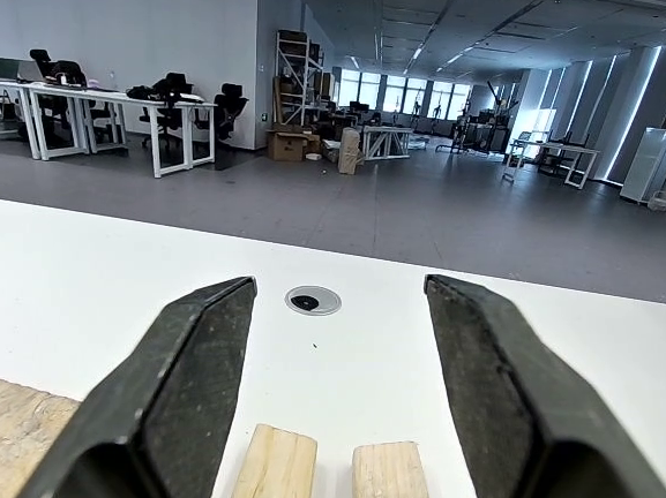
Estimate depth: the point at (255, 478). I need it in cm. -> Roughly 16.3 cm.
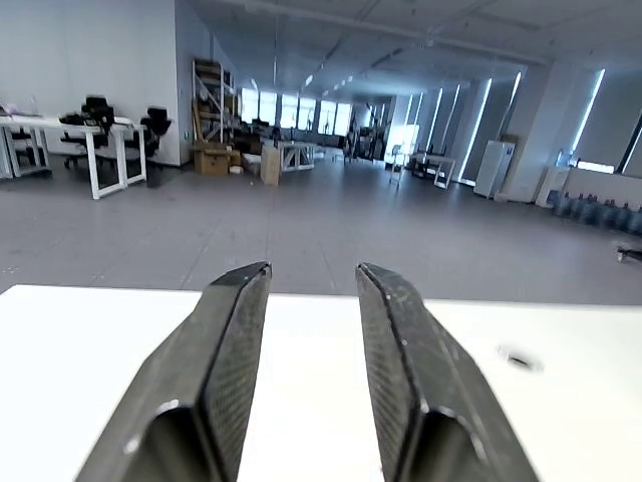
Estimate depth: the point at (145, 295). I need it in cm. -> Roughly 43.4 cm.
